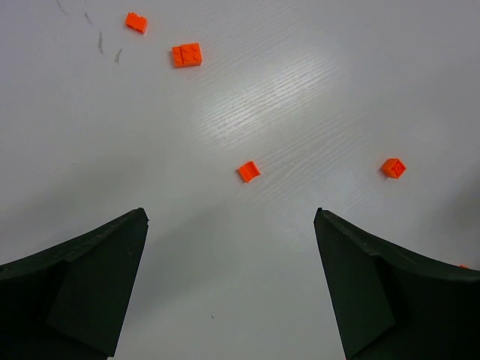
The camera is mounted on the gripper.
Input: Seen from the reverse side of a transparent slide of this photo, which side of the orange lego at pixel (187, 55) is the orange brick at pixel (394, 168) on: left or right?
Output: left
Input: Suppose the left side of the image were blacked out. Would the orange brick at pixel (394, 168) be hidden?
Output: no
